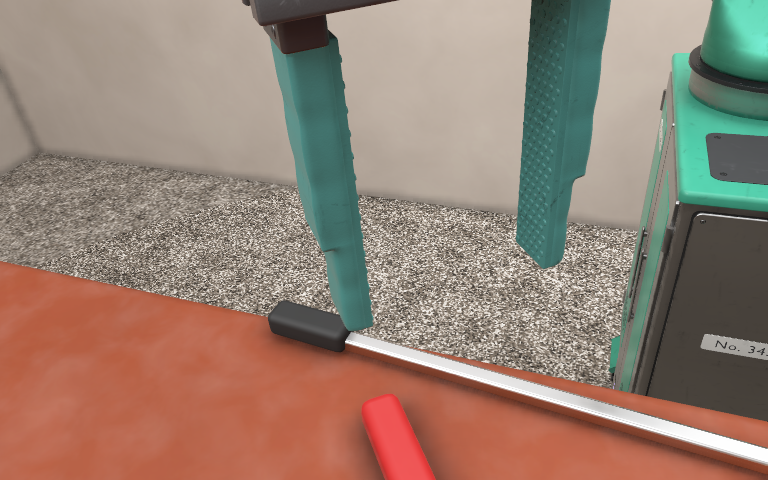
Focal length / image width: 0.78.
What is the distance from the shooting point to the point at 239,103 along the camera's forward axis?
204.8 centimetres

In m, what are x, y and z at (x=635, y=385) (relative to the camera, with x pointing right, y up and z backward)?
(0.331, -0.191, -0.797)

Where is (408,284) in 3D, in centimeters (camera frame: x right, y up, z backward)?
(6.9, -12.5, -170.3)

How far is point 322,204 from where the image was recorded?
0.683ft

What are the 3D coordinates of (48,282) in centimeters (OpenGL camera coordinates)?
(-32.3, -4.1, -58.4)

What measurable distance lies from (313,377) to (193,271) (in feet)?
4.769

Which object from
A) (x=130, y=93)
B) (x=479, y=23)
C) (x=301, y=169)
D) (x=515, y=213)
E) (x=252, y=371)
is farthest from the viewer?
(x=130, y=93)

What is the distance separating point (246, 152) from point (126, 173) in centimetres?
54.2

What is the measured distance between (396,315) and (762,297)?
1041mm

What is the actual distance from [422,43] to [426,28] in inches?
1.75

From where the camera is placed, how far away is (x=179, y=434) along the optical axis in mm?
431

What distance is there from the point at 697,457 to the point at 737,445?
25 millimetres

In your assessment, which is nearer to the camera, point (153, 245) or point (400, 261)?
point (400, 261)

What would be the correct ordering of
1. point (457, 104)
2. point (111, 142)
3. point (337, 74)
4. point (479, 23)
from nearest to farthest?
point (337, 74)
point (479, 23)
point (457, 104)
point (111, 142)

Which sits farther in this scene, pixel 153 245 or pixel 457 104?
pixel 153 245

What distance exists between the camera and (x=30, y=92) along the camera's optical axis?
2.361 meters

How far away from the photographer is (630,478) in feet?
1.246

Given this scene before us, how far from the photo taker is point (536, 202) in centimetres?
26.0

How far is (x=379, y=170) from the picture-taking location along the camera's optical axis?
2.015 meters

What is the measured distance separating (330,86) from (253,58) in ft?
6.106

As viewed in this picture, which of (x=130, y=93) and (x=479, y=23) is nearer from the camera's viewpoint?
(x=479, y=23)

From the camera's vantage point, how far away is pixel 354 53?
1.796 m

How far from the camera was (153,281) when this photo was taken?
1.798 meters
